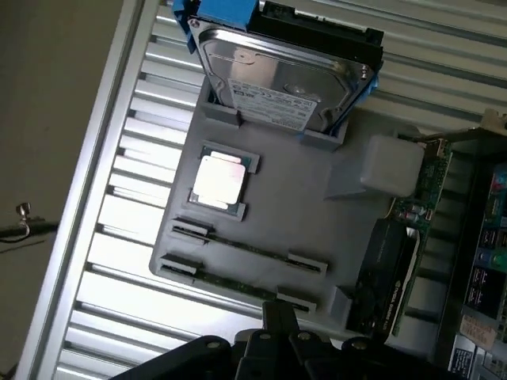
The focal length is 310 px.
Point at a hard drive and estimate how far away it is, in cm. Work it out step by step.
Location: (293, 70)
Edge pixels: (189, 42), (370, 90)
Apparent size = √((370 − 189)² + (90 − 42)²) = 187 px
True size ≈ 10.8 cm
Distance from the camera = focal length × true size / apparent size = 310 × 10.8 / 187 = 17.9 cm
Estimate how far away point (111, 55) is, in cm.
31.7
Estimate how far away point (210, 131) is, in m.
0.304
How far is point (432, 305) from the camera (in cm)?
29.5
